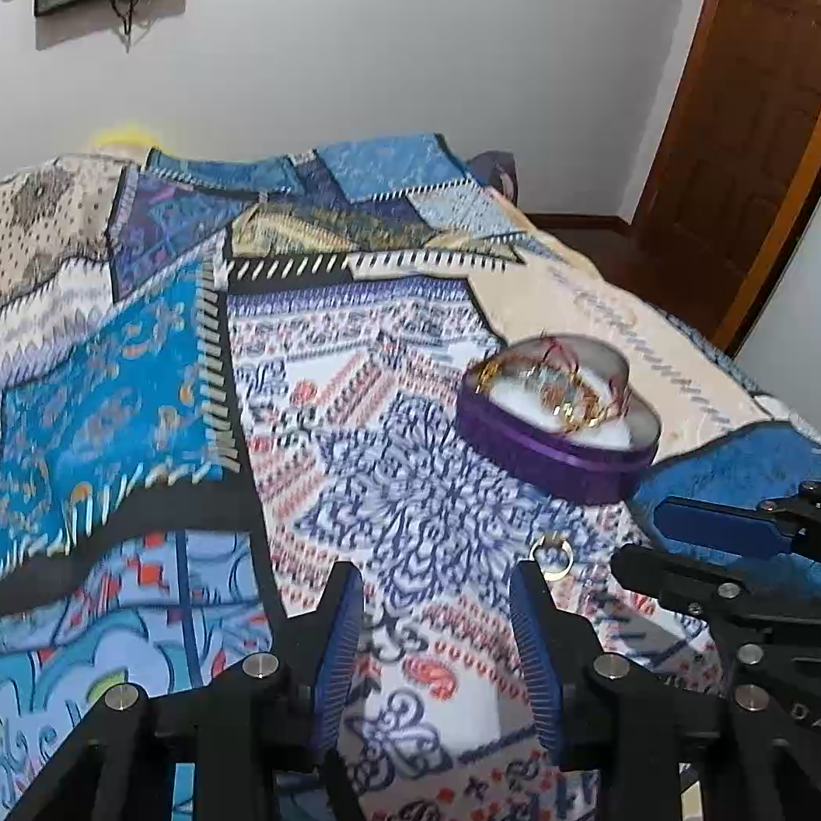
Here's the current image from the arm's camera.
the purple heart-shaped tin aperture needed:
10.2cm
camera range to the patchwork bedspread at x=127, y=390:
20.6cm
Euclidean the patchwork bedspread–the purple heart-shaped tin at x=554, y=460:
21.5cm
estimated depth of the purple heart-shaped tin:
21.2cm
